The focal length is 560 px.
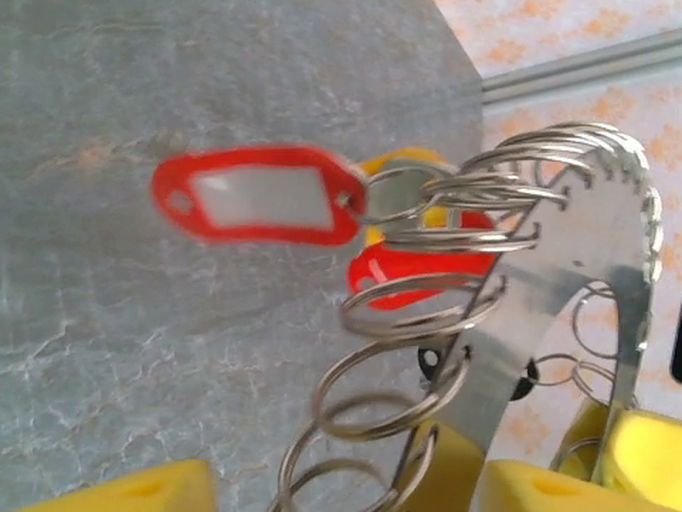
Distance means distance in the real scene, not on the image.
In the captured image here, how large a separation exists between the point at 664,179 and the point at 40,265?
723 millimetres

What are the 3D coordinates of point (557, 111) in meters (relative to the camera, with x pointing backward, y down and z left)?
(-0.795, -0.204, -0.307)

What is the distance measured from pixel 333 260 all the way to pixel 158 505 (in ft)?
1.091

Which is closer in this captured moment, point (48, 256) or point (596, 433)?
point (596, 433)

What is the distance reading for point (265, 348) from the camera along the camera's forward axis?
32.8 centimetres

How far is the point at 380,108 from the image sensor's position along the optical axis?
0.494 meters

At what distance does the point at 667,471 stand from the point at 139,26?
0.280m

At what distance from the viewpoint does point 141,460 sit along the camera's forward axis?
24.6 centimetres

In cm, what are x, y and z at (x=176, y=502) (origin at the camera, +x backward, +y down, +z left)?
(-7.5, 3.4, 2.3)

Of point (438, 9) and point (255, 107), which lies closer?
point (255, 107)

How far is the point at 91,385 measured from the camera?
0.229 m

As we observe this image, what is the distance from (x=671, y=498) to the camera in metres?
0.153

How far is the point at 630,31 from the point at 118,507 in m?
0.821

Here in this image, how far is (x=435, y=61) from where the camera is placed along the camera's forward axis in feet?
2.057

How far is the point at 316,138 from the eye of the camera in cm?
39.8

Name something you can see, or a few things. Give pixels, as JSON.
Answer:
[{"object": "yellow tag", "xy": [403, 162]}, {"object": "hoop", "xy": [574, 278]}]

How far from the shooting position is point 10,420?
0.200 metres

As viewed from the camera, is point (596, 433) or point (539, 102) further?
point (539, 102)
